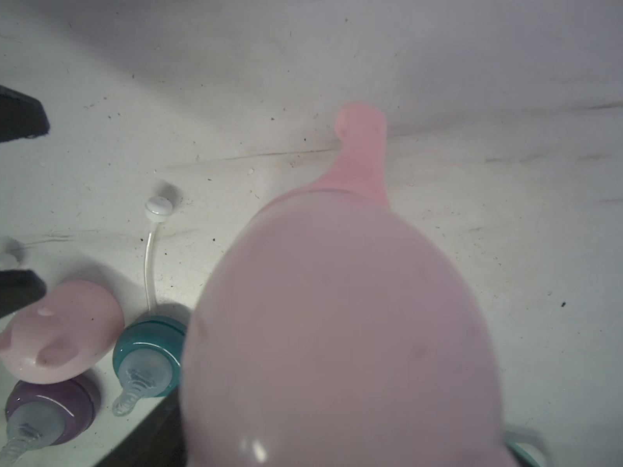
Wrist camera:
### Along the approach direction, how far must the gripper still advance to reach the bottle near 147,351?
3 in.

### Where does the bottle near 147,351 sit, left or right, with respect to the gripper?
Left.

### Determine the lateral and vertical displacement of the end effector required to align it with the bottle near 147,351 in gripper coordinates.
Left: 5 in, then down: 3 in.

